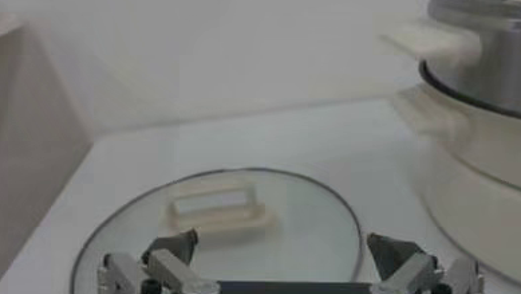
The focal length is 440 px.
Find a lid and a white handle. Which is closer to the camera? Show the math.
Lid: pixel (275, 224), depth ~ 45.2 cm
White handle: pixel (439, 43), depth ~ 29.9 cm
Comparison: 29.9 < 45.2
Closer to the camera: white handle
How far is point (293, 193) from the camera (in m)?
0.50
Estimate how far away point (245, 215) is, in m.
0.41
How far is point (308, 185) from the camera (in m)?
0.51
